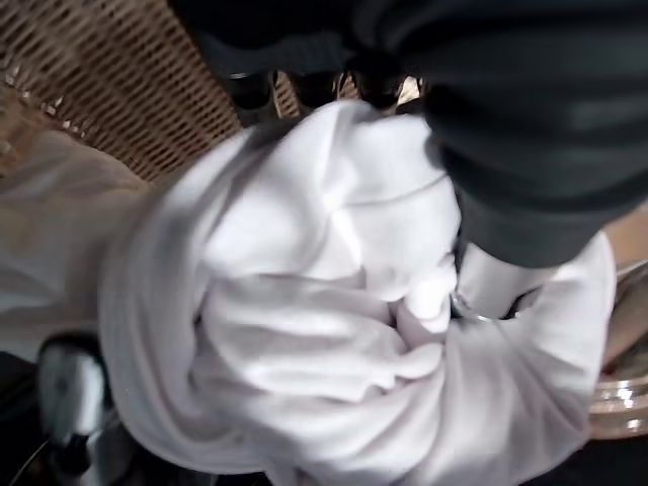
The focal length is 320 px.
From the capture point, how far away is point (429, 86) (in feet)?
0.209

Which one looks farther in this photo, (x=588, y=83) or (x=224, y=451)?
(x=224, y=451)

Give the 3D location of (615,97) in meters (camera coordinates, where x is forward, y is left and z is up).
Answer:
(0.047, -0.042, 0.024)

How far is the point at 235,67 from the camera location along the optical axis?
0.241 feet

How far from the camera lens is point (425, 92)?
0.067 m

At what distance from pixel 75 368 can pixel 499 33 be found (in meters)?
0.122

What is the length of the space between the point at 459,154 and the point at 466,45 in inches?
0.93

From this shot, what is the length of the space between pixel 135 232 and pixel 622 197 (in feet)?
0.346

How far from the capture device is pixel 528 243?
7.8cm

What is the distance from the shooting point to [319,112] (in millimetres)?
72

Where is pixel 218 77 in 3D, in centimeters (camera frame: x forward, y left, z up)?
(7.7, 2.7, 4.5)

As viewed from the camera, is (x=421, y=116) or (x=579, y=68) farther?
(x=421, y=116)

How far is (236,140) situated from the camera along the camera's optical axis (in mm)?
74

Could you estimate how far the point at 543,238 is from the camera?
7.6cm

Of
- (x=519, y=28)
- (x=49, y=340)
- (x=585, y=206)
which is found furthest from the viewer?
(x=49, y=340)

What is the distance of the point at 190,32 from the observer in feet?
0.222

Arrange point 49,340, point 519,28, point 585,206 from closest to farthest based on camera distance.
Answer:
point 519,28
point 585,206
point 49,340

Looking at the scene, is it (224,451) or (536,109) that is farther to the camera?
(224,451)

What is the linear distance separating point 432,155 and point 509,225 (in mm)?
25

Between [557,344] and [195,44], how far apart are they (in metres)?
0.127

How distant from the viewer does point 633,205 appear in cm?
6.3

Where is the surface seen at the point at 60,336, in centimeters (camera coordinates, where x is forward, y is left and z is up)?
(9.4, 8.0, -2.2)
